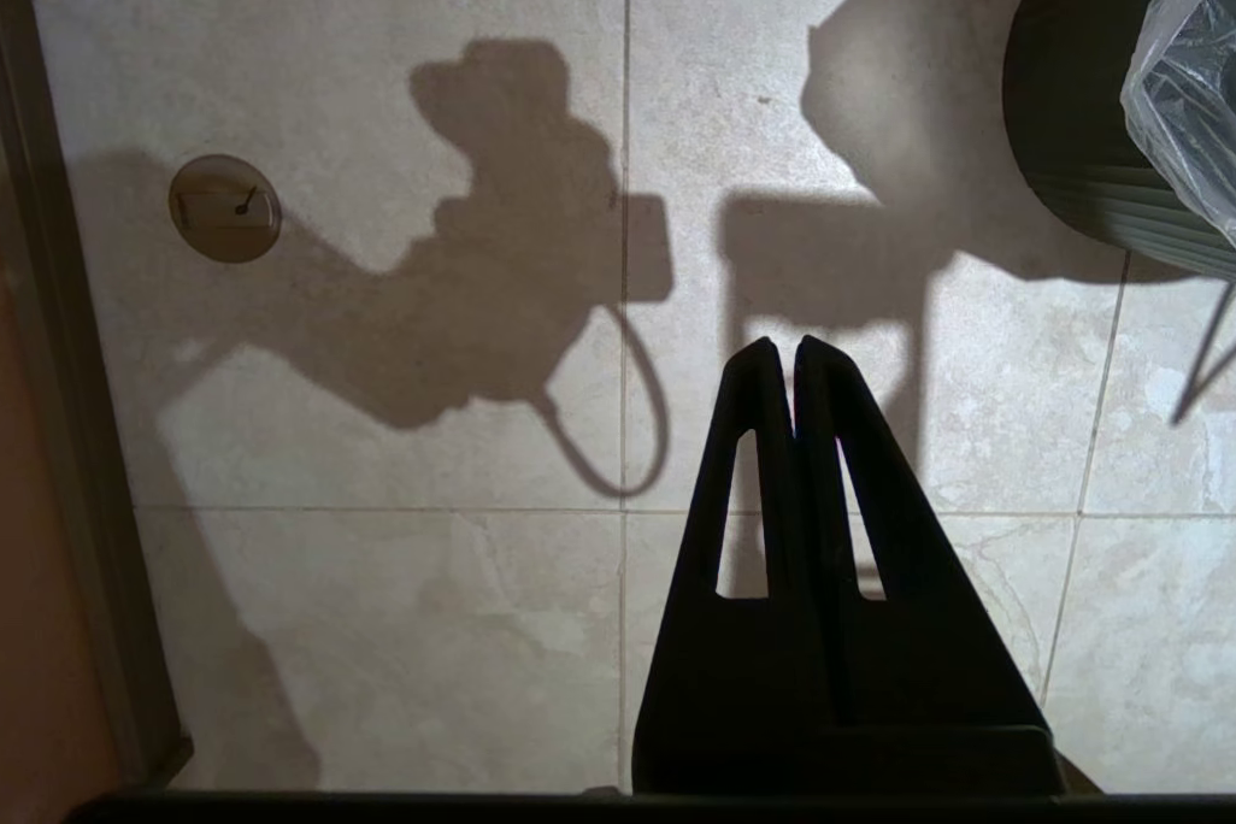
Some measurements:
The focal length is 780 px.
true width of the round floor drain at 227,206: 59 mm
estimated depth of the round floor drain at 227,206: 434 mm
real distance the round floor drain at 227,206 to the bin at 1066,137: 446 mm
